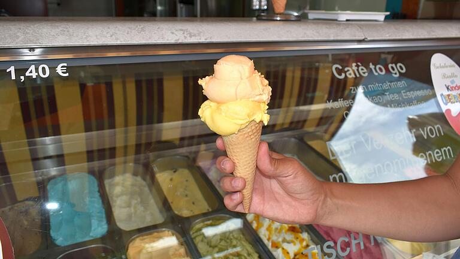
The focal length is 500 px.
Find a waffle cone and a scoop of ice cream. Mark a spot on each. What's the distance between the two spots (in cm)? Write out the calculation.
Waffle cone: pixel (244, 156), depth ≈ 52.6 cm
Scoop of ice cream: pixel (235, 81), depth ≈ 48.4 cm
Offset in the image plane ≈ 7.5 cm
Depth offset = 52.6 - 48.4 = 4.2 cm
Distance = √(offset in the image plane² + depth offset²) = √(7.5² + 4.2²) = 8.6 cm
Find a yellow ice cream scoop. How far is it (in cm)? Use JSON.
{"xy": [232, 115], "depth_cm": 48.6}
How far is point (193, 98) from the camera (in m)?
0.783
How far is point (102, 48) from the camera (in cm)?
56.9
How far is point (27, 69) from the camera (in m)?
0.549
